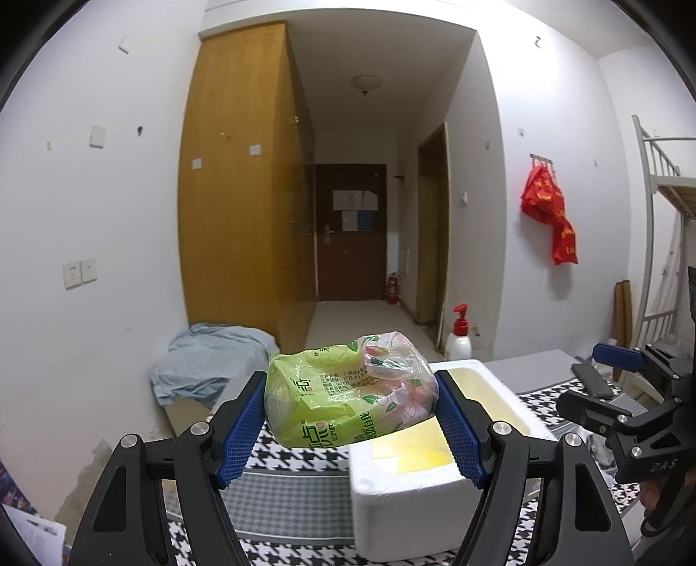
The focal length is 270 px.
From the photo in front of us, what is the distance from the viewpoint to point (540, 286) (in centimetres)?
135.9

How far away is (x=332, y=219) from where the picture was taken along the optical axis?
376.0cm

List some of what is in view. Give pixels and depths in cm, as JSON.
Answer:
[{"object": "white foam box", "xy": [405, 488], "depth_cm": 14.4}]

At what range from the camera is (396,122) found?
304.8 centimetres

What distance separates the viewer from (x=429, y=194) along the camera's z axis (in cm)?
262.5

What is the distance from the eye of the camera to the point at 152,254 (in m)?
1.049

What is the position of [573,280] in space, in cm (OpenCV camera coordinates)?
(153.7, -15.7, 136.0)

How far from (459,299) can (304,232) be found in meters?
1.645

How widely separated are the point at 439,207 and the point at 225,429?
272.7cm

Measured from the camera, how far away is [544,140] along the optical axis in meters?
1.115

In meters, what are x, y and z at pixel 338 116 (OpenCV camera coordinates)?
(-0.155, -2.425, 2.864)

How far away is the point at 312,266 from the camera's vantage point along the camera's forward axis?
3.431 m

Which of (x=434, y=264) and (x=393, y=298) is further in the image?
(x=393, y=298)

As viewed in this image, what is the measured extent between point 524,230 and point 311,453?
1538 mm

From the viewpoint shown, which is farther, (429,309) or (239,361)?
(429,309)

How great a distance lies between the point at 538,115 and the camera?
3.498ft

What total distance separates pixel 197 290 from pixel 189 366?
1.698 feet

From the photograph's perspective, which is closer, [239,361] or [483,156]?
[239,361]
